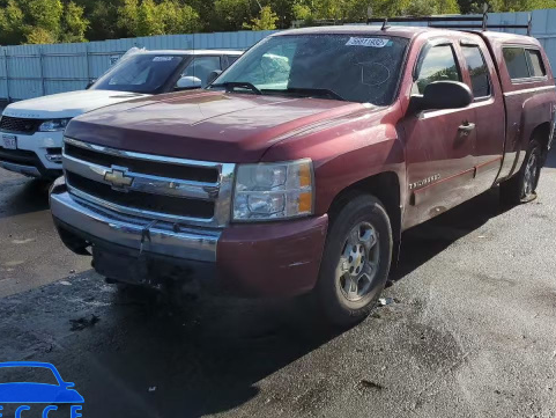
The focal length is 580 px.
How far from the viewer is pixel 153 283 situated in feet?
11.0

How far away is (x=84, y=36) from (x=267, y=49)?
65.1 metres

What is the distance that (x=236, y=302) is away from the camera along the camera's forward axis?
4305 millimetres

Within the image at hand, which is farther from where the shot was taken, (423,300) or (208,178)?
(423,300)

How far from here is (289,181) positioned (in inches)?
126

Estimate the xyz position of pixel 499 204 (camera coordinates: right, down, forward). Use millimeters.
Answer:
(2739, -56, 7066)

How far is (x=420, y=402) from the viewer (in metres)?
3.09

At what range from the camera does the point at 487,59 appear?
5.46 metres

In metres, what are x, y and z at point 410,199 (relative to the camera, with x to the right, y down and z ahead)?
(0.98, -0.07, 4.24)

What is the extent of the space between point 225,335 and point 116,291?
119 centimetres

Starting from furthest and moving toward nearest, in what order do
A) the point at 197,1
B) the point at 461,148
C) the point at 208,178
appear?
the point at 197,1 → the point at 461,148 → the point at 208,178

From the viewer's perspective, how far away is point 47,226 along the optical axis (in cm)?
638

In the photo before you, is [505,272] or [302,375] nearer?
[302,375]

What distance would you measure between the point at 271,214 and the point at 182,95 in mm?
1818

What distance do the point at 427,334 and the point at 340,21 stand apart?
9.96 metres

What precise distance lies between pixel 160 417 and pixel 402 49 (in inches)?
120

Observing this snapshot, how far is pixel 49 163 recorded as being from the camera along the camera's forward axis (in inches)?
280

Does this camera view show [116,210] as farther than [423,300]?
No

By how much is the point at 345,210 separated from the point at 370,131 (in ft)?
1.80

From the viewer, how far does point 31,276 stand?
4932mm

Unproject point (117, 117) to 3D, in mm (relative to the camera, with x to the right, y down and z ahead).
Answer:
(-1037, -592, 3825)

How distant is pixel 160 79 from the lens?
791cm

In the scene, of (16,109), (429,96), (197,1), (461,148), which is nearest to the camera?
(429,96)
